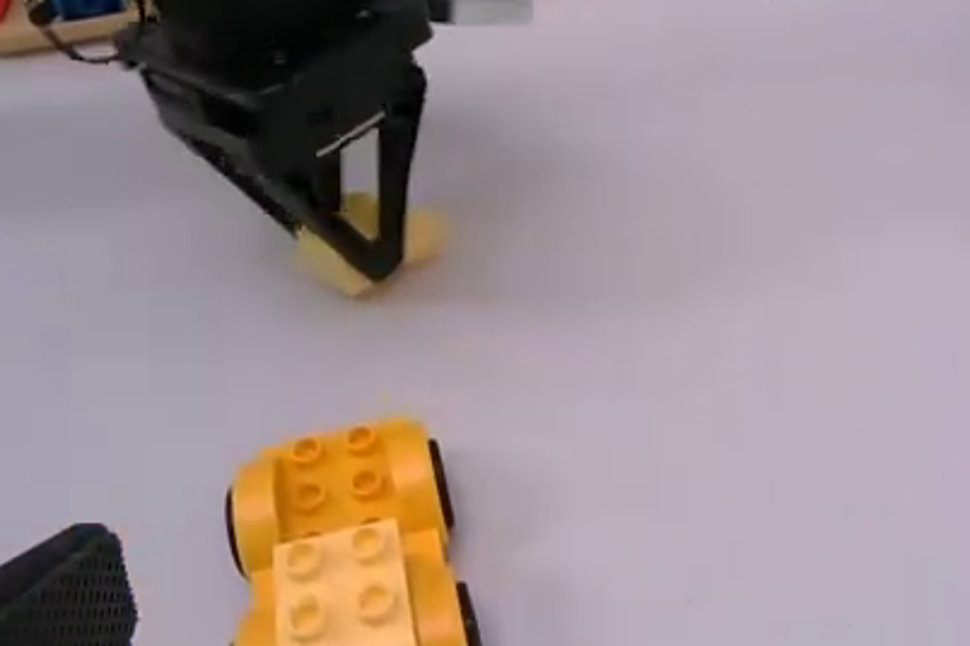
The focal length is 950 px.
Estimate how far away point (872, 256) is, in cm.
36.9
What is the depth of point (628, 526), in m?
0.284
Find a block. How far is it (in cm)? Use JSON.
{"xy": [317, 485], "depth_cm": 26.6}
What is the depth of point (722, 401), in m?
0.318
